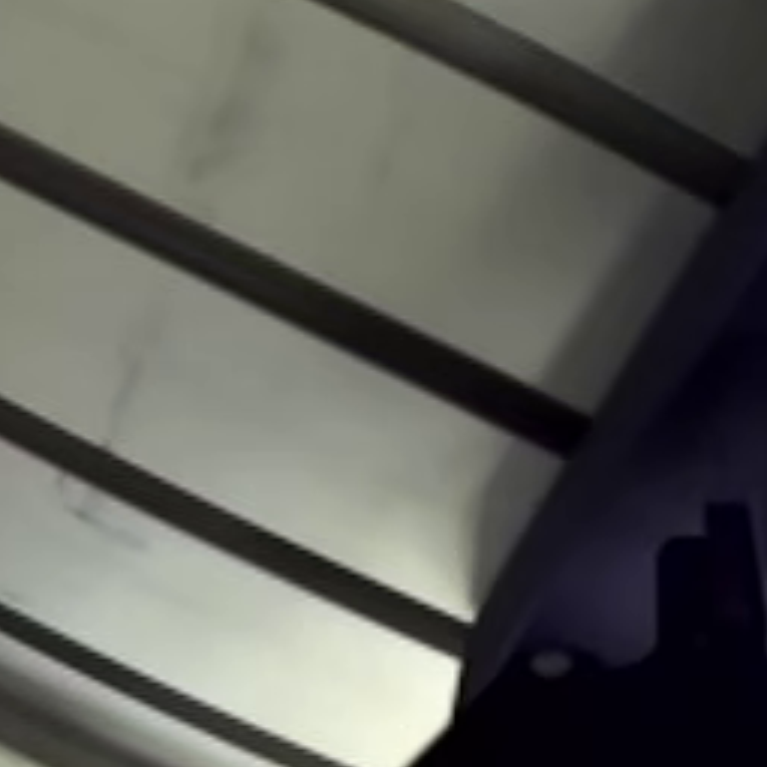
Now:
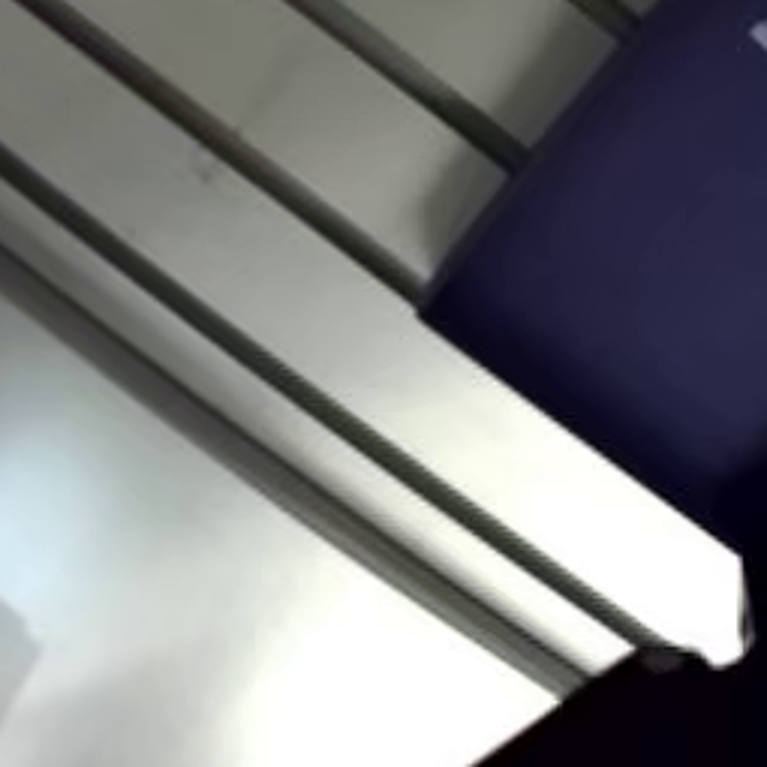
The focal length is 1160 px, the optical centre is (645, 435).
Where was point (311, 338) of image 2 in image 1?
[312, 705]
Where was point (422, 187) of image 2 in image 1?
[421, 490]
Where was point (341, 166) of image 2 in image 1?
[280, 480]
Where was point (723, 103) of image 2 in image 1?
out of view
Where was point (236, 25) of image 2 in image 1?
[46, 286]
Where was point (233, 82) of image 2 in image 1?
[73, 375]
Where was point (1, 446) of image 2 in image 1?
out of view
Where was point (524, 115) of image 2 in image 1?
[566, 360]
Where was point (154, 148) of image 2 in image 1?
out of view
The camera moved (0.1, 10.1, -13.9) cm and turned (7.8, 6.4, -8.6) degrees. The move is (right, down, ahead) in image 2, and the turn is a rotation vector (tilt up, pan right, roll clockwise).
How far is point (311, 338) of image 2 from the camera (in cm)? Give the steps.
Same point in image 1: (312, 705)
Lens distortion: too large to triangulate
Depth by eye: about 34.3 cm
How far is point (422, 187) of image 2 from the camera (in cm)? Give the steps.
Same point in image 1: (421, 490)
Lens distortion: too large to triangulate
Depth by eye: about 32.8 cm
